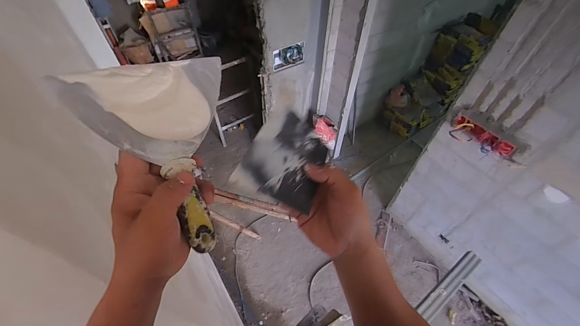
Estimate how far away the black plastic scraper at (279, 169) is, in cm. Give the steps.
Endpoints: (305, 121), (266, 195)
Actual size ~ 10.2 cm
Size in the image = sqrt((305 - 266)**2 + (195 - 121)**2) = 84 px
Focal length ~ 260 px
Distance from the camera = focal length * actual size / size in the image = 260 * 10.2 / 84 = 31.6 cm
